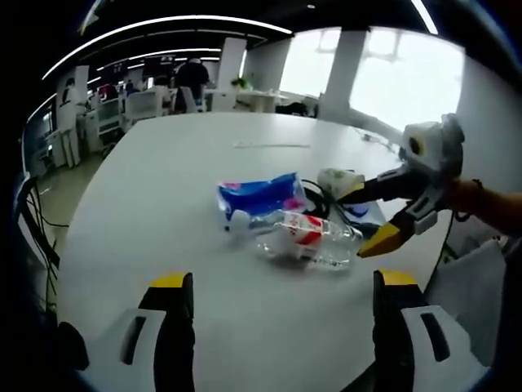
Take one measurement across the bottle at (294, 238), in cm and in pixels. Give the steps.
Actual size: about 5.4 cm
Edge pixels: (292, 256), (298, 213)
Apparent size = sqrt((298 - 292)^2 + (256 - 213)^2) = 43 px
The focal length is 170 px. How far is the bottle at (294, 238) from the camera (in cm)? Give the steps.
Depth = focal length * actual size / apparent size = 170 * 5.4 / 43 = 21.3 cm
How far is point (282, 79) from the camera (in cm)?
376.8
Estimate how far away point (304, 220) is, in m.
0.212
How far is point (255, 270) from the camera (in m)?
0.204
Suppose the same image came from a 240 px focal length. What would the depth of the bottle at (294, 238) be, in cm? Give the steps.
Depth = focal length * actual size / apparent size = 240 * 5.4 / 43 = 30.1 cm
